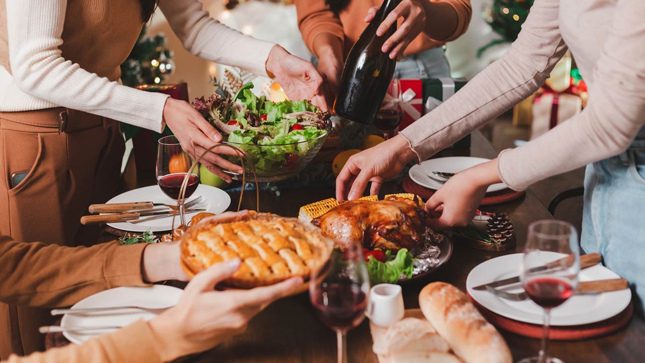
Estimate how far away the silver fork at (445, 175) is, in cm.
177.1
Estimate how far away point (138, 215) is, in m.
1.436
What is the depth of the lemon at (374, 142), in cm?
198.8
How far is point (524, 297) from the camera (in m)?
1.043
